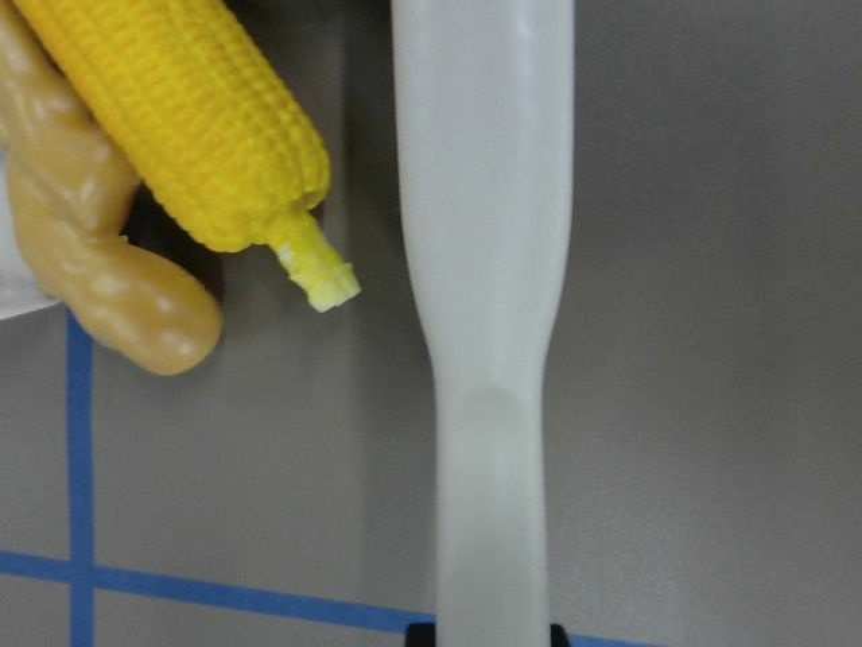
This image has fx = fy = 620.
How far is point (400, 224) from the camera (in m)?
0.21
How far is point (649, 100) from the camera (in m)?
0.20
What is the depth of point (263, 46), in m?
0.20
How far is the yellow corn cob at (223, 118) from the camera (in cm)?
17.8
